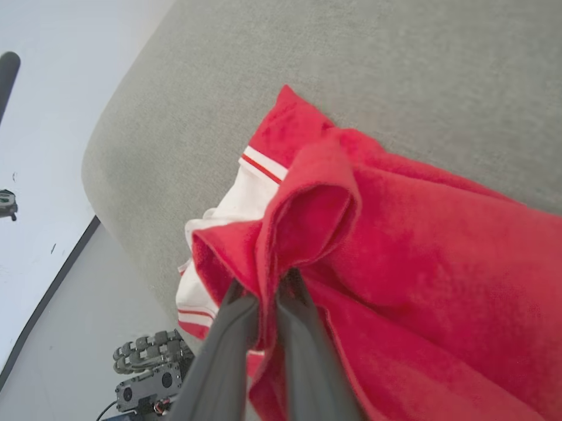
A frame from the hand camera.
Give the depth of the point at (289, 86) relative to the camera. 9 in
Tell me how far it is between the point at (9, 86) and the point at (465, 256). 12 in
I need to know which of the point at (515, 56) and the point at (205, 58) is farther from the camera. the point at (205, 58)
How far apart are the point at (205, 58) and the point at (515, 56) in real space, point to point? 11 in
